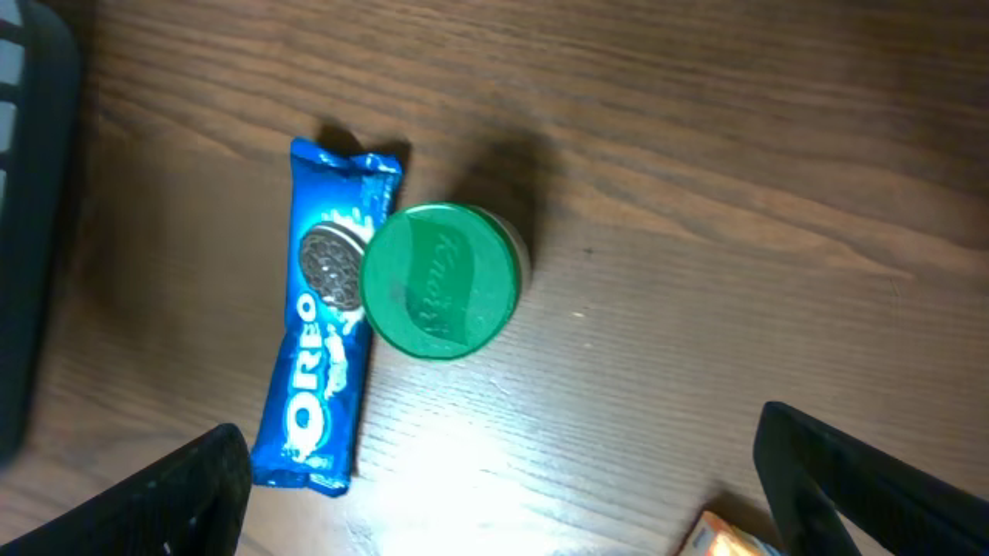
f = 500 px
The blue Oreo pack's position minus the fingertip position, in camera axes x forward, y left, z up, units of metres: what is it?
(0.169, 0.076, 0.081)
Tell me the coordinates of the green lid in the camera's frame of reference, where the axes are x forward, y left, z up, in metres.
(0.201, 0.019, -0.001)
